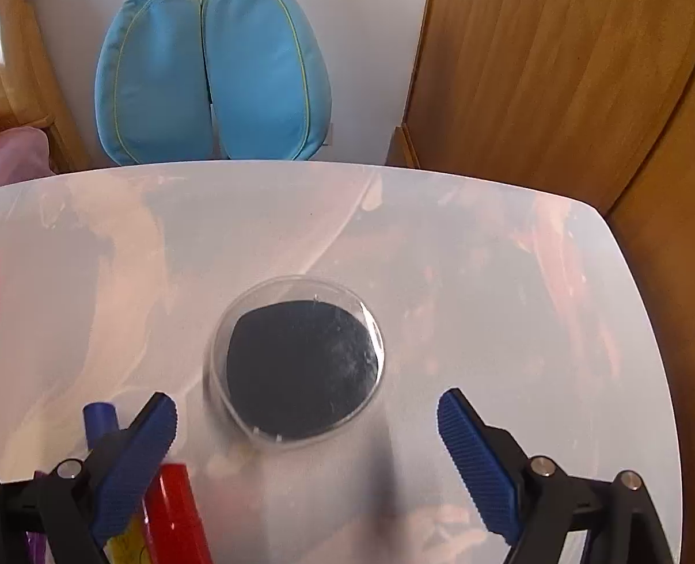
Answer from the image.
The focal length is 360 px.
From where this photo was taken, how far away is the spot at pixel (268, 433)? The depth is 12.2 centimeters.
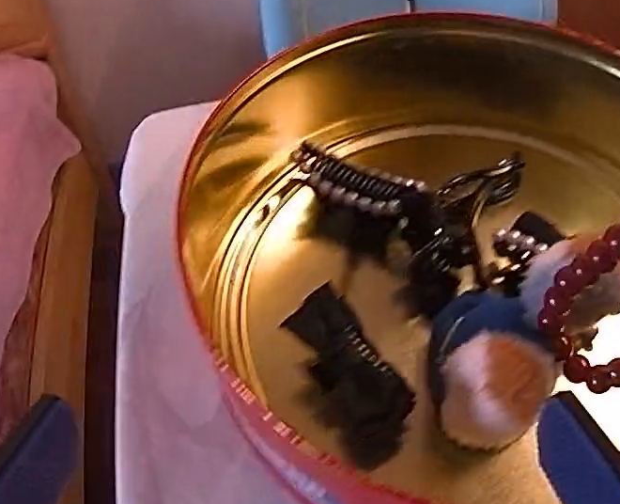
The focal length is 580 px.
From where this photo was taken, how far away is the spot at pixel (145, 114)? The depth is 122.6 centimeters.
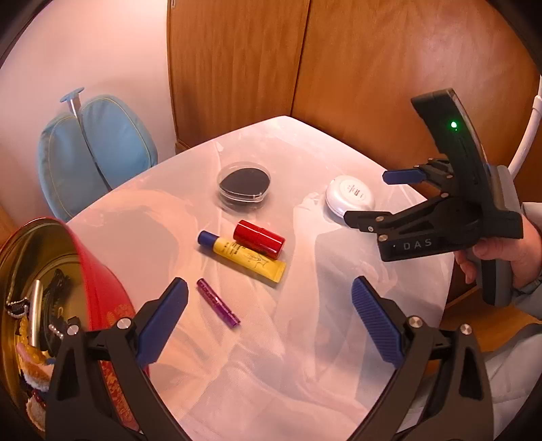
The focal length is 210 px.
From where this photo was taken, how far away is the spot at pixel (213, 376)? The depth is 14.4 centimeters.
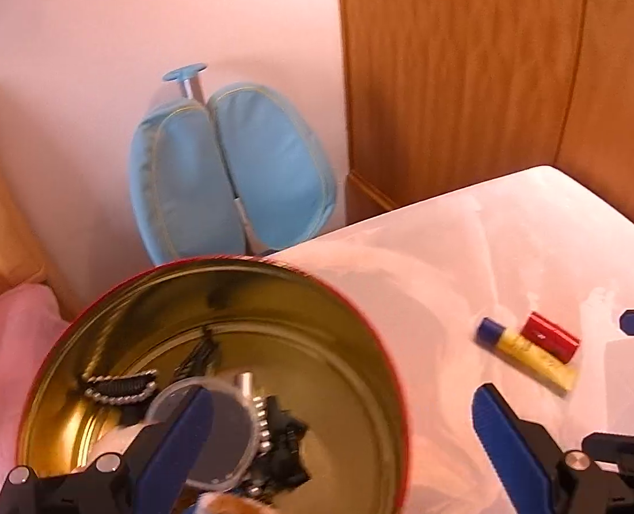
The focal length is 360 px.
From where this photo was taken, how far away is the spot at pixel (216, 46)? The depth is 82.0 centimeters.
